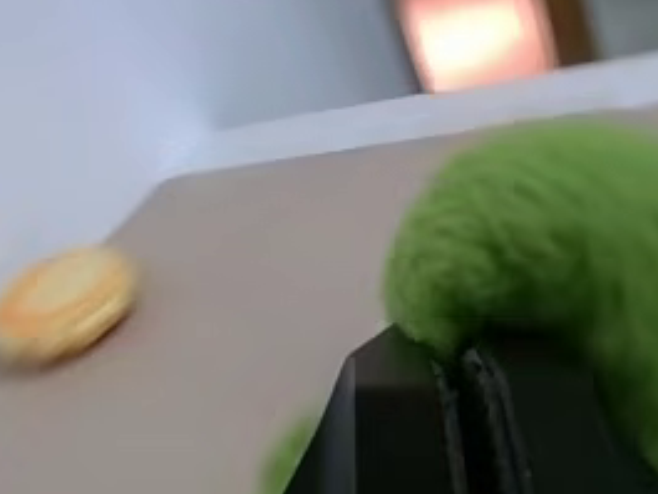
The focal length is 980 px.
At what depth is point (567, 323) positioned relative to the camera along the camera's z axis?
0.265ft

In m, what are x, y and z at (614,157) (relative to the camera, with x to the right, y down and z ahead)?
(0.027, -0.008, 0.092)

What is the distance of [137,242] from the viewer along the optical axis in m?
0.740

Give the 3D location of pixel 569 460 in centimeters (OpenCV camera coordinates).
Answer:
(1.6, 1.4, 6.5)

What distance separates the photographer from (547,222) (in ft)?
0.276

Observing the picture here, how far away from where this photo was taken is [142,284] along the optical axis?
65.8 centimetres

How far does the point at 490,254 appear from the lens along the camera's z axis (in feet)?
0.272

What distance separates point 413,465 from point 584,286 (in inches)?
0.94

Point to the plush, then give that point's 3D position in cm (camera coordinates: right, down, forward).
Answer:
[626,299], at (2.5, 0.4, 8.1)

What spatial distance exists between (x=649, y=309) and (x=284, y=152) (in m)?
0.700

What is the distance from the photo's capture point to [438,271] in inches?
3.32

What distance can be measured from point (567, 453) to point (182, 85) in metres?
0.837

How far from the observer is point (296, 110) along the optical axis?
1038 millimetres

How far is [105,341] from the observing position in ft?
1.990
